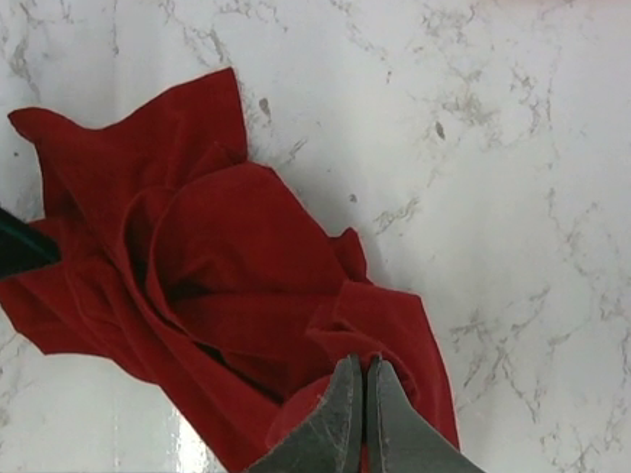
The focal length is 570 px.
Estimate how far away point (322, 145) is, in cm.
40.8
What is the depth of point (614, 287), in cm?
39.4
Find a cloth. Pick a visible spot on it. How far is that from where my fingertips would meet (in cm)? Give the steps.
Where the fingertips would meet: pixel (366, 374), depth ~ 14.9 cm
Cloth: pixel (197, 278), depth ~ 36.1 cm
Forward = object depth - fingertip depth = 36.1 - 14.9 = 21.2 cm
Right of the fingertips ~ -11.0 cm
Down from the fingertips ~ -3.1 cm
Distance = sqrt(forward**2 + right**2 + down**2) = sqrt(21.2**2 + (-11.0)**2 + (-3.1)**2) = 24.1 cm
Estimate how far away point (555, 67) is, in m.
0.413
